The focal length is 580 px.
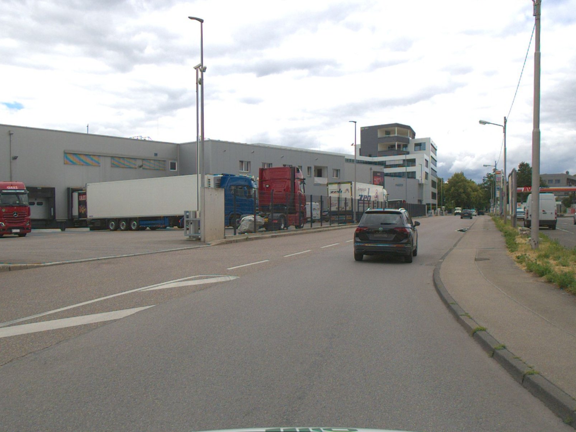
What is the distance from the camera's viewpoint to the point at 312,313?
8628 millimetres

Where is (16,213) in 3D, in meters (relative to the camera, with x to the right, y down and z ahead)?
(-19.48, -0.16, 41.46)

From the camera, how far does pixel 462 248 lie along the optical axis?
21327mm

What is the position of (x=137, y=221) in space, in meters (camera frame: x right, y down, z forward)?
(-12.41, 0.48, 47.84)

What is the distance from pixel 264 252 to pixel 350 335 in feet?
44.8

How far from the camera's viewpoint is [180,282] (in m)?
12.1

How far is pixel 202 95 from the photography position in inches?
994

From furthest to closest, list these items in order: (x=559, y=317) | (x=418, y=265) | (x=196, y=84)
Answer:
(x=196, y=84) > (x=418, y=265) > (x=559, y=317)

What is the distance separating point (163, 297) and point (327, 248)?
13344 mm

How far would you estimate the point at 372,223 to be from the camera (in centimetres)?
1737

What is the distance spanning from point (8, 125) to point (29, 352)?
5808 centimetres

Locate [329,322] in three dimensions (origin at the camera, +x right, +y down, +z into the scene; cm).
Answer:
(56, 138, 794)

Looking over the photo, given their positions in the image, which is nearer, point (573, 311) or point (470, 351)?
point (470, 351)

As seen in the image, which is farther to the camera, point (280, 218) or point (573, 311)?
point (280, 218)

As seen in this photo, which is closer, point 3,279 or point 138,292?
point 138,292

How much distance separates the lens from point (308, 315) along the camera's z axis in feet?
27.8

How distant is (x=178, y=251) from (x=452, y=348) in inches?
587

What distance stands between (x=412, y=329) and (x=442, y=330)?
0.40m

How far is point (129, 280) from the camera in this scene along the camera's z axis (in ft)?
40.2

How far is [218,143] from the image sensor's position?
71355 mm

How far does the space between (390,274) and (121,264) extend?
22.9 feet

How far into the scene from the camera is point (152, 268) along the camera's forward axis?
569 inches

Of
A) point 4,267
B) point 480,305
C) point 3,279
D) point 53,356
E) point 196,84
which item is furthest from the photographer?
point 196,84
